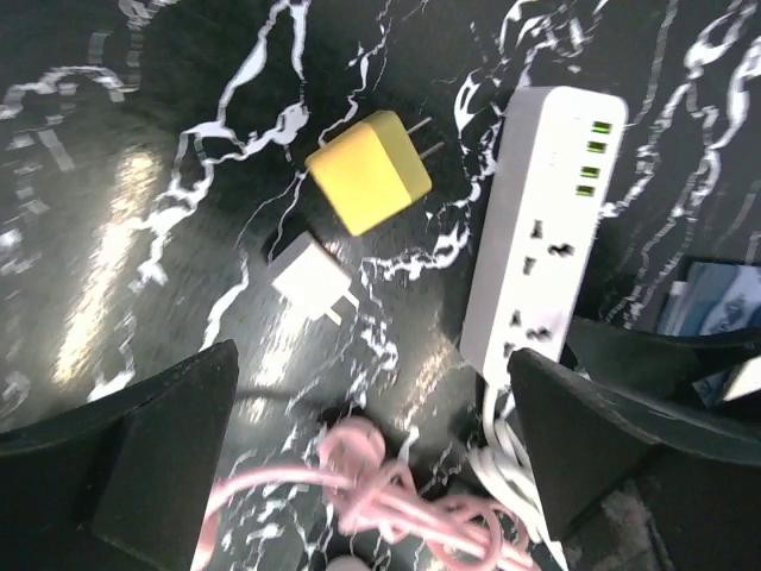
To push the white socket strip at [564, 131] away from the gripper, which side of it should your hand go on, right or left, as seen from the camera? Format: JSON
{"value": "left"}
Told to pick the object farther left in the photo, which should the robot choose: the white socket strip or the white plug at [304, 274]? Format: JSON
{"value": "the white plug"}
